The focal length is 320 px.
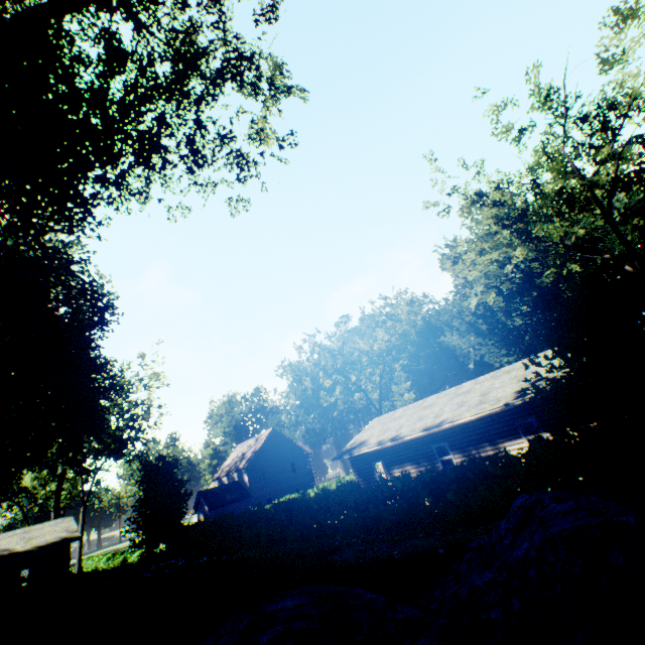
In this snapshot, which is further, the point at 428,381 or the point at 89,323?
the point at 428,381

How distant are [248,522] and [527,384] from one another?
51.6 feet

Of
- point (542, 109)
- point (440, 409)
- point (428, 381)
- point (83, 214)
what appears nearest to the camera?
point (83, 214)

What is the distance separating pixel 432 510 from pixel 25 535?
36.9 meters

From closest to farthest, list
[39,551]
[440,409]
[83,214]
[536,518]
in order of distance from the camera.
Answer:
[536,518]
[83,214]
[440,409]
[39,551]

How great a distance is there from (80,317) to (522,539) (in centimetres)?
2681

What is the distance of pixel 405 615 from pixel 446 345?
2581 inches

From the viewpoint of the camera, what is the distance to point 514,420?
16312mm

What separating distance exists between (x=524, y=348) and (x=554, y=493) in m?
59.5

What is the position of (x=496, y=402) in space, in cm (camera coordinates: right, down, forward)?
(882, 406, 1636)

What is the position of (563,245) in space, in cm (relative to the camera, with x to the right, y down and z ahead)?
(2189, -699, 2925)

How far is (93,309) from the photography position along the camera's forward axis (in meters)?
22.5

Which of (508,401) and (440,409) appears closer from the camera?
(508,401)

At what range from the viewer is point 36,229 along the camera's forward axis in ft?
47.1

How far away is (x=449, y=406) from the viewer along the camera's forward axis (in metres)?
20.0

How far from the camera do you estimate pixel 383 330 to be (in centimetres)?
4166

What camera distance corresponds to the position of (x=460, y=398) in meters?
20.4

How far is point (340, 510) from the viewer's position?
1201 centimetres

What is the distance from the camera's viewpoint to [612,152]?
22172 mm

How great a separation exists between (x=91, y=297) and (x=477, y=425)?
1024 inches

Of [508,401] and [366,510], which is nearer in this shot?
[366,510]

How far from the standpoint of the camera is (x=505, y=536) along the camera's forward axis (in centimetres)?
381

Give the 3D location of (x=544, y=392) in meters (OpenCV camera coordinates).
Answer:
(3.27, 1.03, 4.75)
